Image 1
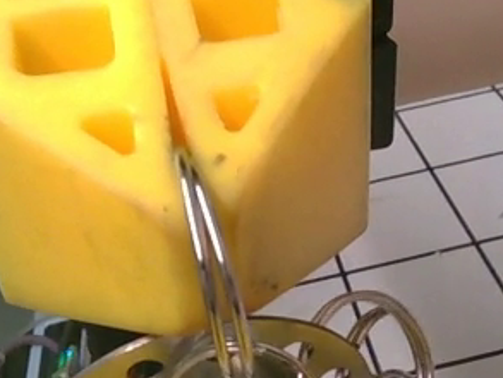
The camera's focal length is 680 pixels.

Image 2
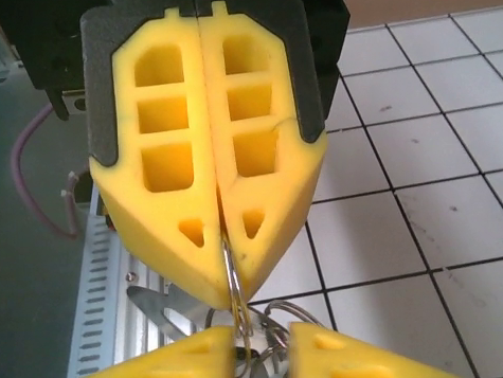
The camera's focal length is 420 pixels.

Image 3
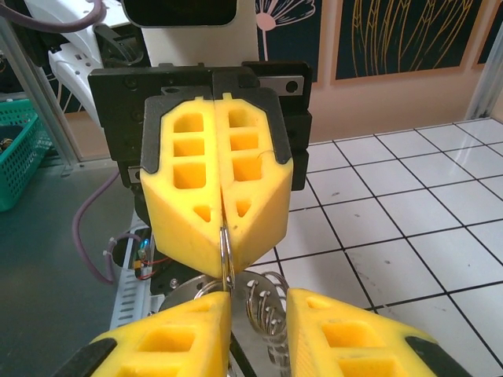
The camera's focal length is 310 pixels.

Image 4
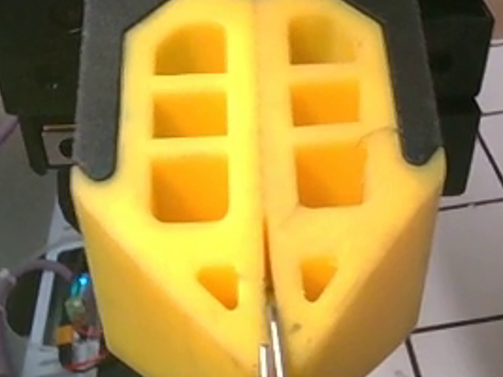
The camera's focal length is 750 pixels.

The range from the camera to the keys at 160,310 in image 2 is 0.372 metres.
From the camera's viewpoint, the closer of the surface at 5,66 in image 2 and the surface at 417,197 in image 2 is the surface at 417,197 in image 2.
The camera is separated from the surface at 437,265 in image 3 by 0.433 metres.
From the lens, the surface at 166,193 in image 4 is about 0.103 metres away.
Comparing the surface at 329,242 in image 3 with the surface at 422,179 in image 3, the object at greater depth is the surface at 422,179 in image 3.
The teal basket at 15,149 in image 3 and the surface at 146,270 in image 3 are 0.380 metres apart.
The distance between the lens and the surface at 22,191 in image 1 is 0.070 metres.
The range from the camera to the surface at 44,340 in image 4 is 0.476 metres.
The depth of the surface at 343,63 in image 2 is 0.590 metres.
